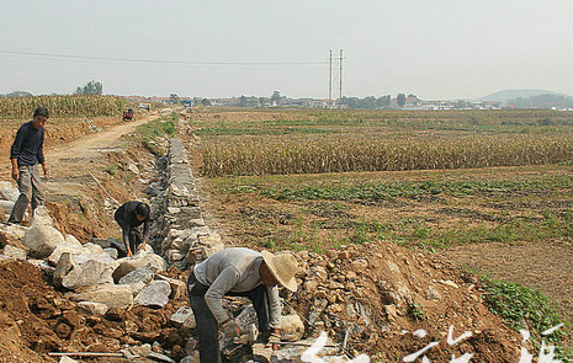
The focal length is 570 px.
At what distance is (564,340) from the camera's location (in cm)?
615

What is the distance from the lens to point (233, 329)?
186 inches

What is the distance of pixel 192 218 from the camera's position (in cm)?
1073

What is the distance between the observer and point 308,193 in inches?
615

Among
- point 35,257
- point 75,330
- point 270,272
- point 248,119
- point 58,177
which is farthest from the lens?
point 248,119

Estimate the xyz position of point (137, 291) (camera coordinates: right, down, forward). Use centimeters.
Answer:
(-167, 123, 623)

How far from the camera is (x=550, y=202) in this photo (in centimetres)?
1498

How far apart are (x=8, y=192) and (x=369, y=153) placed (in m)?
15.9

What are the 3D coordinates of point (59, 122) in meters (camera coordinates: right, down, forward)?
(-11.71, -3.06, 28.75)

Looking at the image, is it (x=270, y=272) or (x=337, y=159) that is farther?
(x=337, y=159)

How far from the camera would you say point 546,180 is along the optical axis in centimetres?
1898

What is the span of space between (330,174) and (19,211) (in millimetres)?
14479

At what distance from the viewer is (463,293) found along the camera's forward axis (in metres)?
6.36

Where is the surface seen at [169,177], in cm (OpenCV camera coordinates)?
(-350, -11, 1681)

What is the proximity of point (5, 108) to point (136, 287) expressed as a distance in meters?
35.2

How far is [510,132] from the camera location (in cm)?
4651

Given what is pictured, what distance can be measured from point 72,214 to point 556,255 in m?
8.28

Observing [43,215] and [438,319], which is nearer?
[438,319]

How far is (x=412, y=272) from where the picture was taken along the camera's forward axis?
6.19 m

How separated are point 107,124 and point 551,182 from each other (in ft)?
82.7

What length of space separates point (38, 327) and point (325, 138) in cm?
3179

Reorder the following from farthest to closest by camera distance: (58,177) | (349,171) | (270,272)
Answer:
(349,171) → (58,177) → (270,272)

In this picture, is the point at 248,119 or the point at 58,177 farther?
the point at 248,119
